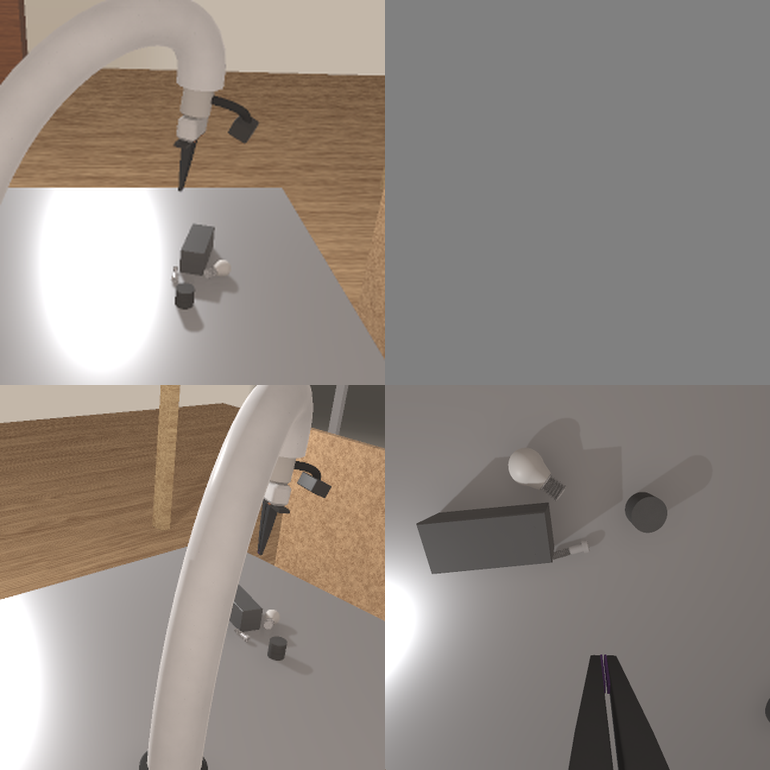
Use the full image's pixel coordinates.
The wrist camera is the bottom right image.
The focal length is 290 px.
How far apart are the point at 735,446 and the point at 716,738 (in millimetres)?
378

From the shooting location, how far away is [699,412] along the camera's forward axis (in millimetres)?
247

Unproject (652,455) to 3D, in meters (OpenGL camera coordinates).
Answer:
(0.066, 0.108, -0.259)

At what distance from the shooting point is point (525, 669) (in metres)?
0.347

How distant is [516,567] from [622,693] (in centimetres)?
21.7

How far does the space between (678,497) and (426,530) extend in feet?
0.726

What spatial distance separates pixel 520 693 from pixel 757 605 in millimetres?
296

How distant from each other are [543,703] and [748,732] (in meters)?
0.289

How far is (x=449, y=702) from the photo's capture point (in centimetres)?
36.3

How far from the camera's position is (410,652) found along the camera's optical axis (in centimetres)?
33.2

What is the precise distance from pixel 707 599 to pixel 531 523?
20.9 cm

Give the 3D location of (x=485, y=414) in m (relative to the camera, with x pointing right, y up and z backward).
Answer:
(-0.075, 0.134, -0.242)

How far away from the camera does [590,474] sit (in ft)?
0.865

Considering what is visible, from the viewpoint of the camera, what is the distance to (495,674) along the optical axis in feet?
1.143

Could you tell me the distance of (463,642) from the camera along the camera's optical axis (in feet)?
1.080

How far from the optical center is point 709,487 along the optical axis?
272 mm

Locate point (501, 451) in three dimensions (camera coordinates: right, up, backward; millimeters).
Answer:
(-65, 108, -254)

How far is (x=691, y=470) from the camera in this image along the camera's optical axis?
265 mm
